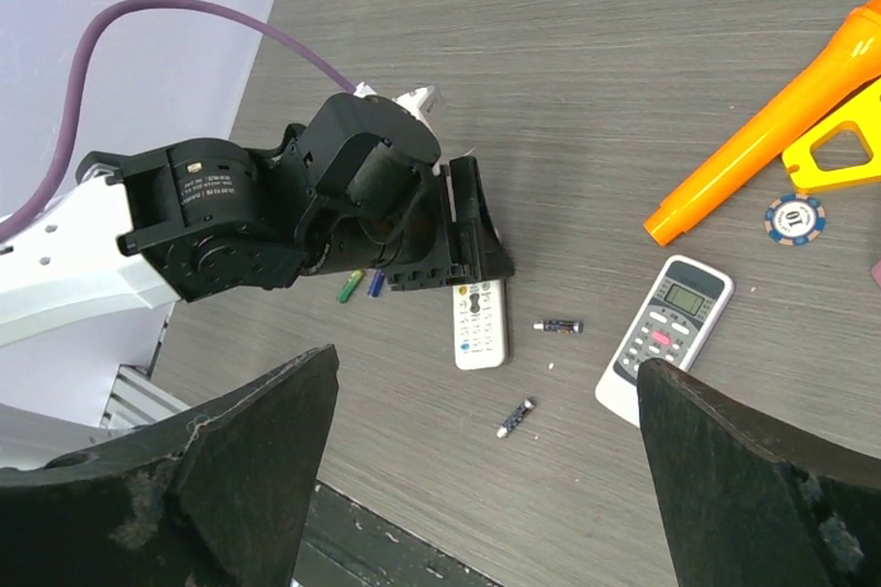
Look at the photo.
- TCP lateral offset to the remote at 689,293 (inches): right by 5.9
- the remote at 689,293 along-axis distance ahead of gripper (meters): 0.190
